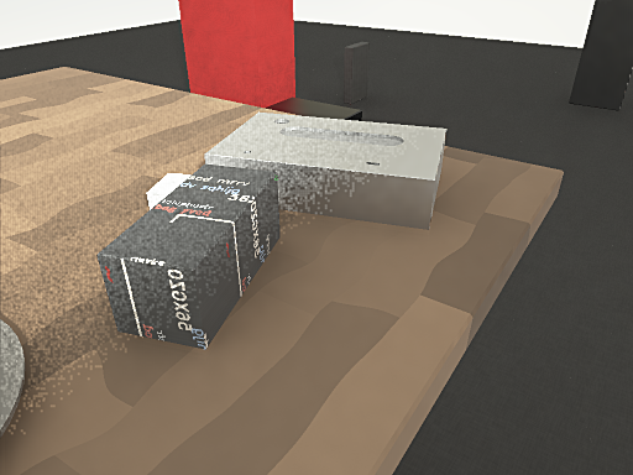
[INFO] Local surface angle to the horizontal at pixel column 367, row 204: 90 degrees
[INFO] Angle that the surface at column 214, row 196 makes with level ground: 0 degrees
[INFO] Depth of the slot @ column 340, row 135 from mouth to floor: 0.003 m
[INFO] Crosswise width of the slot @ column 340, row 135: 0.027 m
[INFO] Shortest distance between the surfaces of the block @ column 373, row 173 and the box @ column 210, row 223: 0.043 m
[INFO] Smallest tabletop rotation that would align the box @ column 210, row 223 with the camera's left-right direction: 74 degrees
